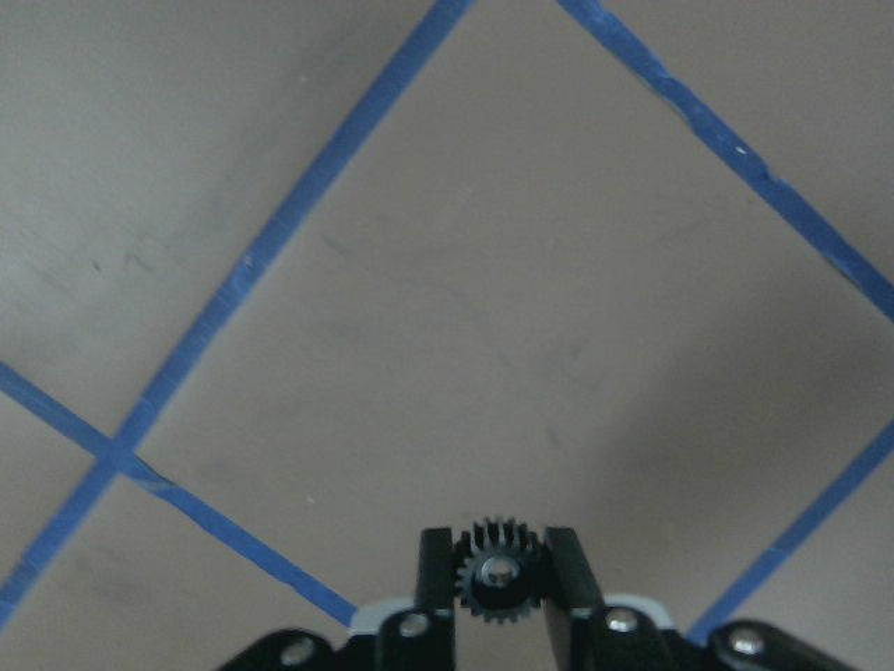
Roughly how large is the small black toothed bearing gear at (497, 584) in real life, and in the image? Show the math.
True span ≈ 2.3 cm
Endpoints: (497, 519), (497, 621)
Span in pixels = 621 − 519 = 102 px
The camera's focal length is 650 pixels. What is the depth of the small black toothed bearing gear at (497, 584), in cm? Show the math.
Depth = focal length × true span ÷ span in pixels = 650 × 2.3 ÷ 102 = 14.7 cm
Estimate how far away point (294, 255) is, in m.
0.24
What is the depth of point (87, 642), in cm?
27.3
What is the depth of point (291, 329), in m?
0.25
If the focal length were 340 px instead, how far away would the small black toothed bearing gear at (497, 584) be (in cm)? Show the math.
Depth = focal length × true span ÷ span in pixels = 340 × 2.3 ÷ 102 = 7.7 cm
